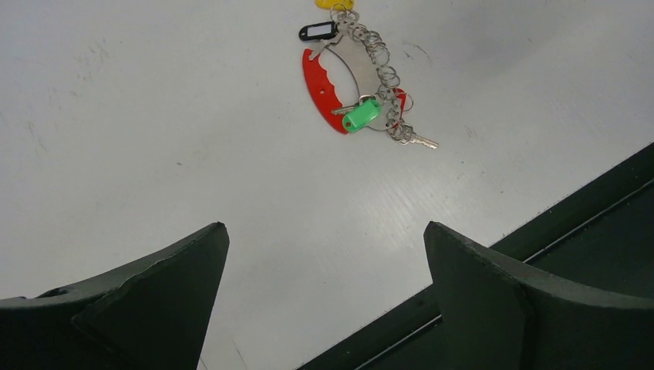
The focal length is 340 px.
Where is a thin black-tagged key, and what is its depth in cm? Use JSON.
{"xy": [321, 31], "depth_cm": 41.1}
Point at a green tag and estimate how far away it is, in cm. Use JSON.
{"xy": [357, 119], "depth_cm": 38.2}
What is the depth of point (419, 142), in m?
0.380
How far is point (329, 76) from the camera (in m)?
0.404
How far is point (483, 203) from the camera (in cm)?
36.3
